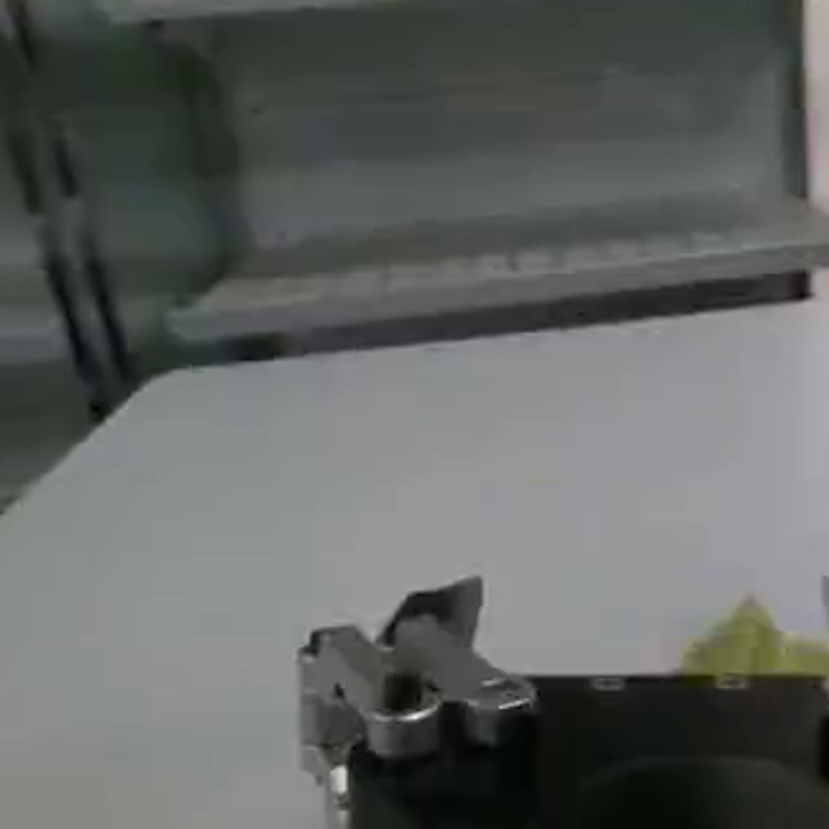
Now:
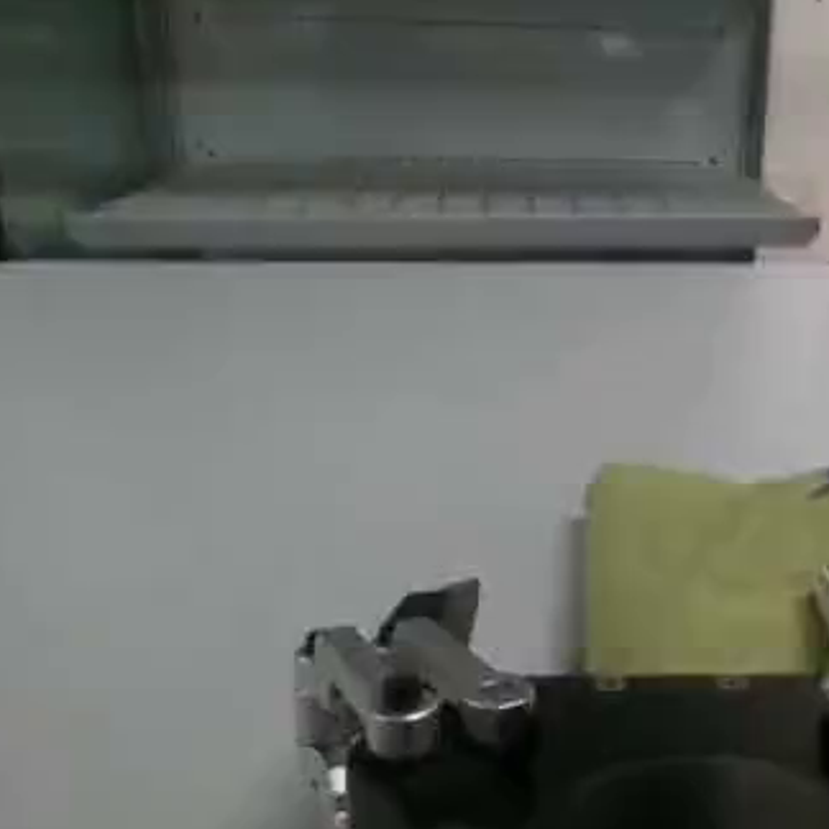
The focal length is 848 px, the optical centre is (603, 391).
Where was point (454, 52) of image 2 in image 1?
[502, 113]
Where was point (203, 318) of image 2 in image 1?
[377, 402]
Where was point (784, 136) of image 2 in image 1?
[826, 156]
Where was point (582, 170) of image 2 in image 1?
[636, 211]
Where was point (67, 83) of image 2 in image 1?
[155, 187]
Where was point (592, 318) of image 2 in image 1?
[737, 362]
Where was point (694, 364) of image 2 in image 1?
out of view
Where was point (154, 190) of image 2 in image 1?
[238, 278]
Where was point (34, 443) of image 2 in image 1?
[292, 539]
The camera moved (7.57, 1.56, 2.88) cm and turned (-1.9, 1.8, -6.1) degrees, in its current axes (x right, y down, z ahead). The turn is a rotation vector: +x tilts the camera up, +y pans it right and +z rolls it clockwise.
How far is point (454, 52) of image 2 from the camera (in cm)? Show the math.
In image 1: (502, 113)
Lens distortion: small
With the camera's turn undone = (502, 113) rotated by (1.9, -1.8, 6.1) degrees = (506, 70)
Shift in x = 506 - 454 = 52 px
Pixels from centre = 506 - 603 = -97 px
Depth = (focal length * move right - pixels from centre * move ahead) / shift = (848 * 7.57 - (-97) * 2.88) / 52 = (6419.36 - (-279.36)) / 52 = 6698.72 / 52 = 128.8 cm
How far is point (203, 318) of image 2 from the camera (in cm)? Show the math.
In image 1: (377, 402)
Lens distortion: small
With the camera's turn undone = (377, 402) rotated by (1.9, -1.8, 6.1) degrees = (350, 348)
Shift in x = 350 - 203 = 147 px
Pixels from centre = 350 - 603 = -253 px
Depth = (focal length * move right - pixels from centre * move ahead) / shift = (848 * 7.57 - (-253) * 2.88) / 147 = (6419.36 - (-728.64)) / 147 = 7148 / 147 = 48.6 cm
